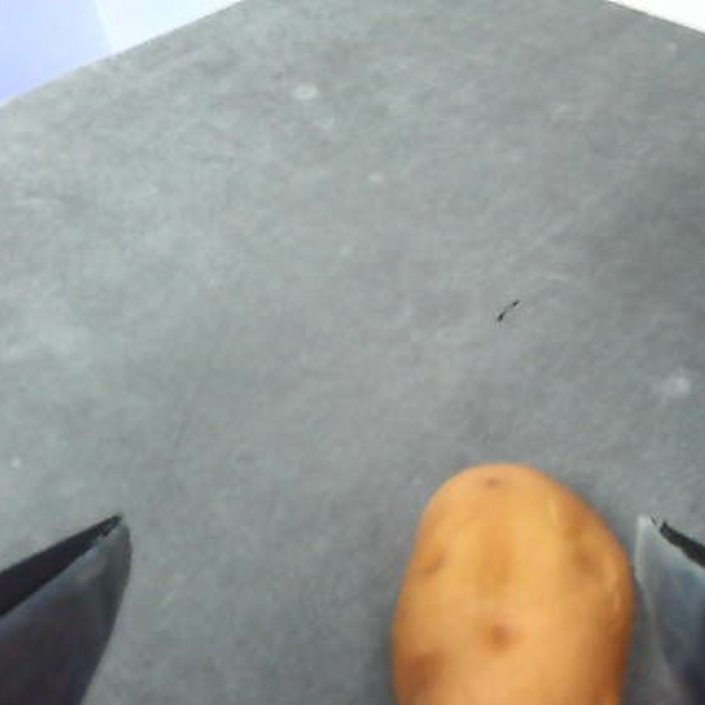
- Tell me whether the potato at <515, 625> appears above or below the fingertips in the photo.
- below
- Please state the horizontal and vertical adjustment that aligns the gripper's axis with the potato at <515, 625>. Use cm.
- 2.9 cm to the right and 4.6 cm down
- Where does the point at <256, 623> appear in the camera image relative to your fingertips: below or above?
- below
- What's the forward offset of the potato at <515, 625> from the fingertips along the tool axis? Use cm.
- 3.3 cm
